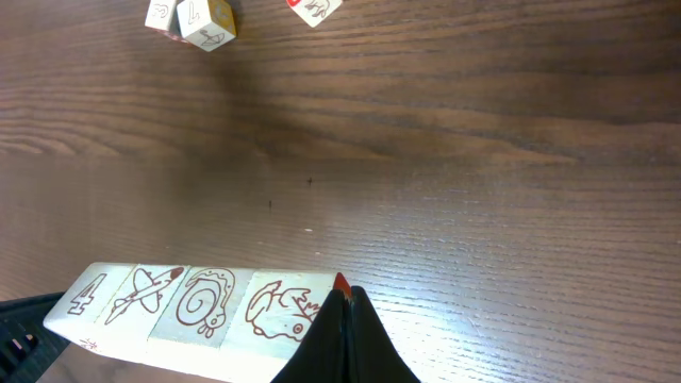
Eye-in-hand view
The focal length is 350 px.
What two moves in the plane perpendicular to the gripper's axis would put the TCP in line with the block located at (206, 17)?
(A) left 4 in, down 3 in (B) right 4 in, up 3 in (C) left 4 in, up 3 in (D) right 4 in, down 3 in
(C) left 4 in, up 3 in
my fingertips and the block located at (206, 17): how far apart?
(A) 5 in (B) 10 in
(B) 10 in
